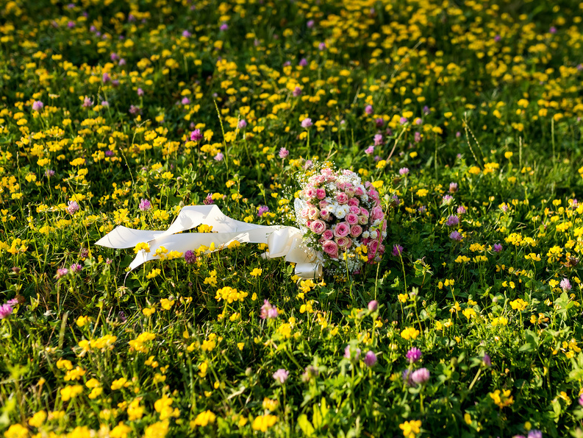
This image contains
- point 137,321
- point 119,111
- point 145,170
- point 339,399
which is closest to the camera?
point 339,399

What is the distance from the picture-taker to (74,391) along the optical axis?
202 centimetres

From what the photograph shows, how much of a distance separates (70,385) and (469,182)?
2967 mm

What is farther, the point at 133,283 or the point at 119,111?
the point at 119,111

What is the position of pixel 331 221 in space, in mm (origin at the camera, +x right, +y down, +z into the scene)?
(237, 13, 2872)

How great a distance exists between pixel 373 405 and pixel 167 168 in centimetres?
236

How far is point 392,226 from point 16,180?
2.71 meters

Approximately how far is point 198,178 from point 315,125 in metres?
1.30

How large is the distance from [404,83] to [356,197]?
8.33ft

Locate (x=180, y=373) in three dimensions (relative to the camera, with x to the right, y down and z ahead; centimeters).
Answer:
(-55, 77, 248)

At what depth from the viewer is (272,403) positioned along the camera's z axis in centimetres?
213

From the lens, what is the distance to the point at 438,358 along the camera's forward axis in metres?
2.48

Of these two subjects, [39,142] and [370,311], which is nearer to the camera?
[370,311]

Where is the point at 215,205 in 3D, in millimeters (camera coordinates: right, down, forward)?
(-483, -84, 3147)

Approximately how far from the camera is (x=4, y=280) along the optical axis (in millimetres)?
2924

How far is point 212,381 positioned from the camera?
242 cm

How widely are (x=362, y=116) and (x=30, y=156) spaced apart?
2.74m

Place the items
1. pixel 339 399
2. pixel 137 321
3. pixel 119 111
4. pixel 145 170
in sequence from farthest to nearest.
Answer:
pixel 119 111, pixel 145 170, pixel 137 321, pixel 339 399

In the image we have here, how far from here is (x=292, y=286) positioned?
2.93 meters

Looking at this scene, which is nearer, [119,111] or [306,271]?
[306,271]

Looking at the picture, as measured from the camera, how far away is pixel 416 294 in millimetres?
2509

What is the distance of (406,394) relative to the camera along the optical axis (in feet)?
7.28

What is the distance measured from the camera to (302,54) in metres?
5.50
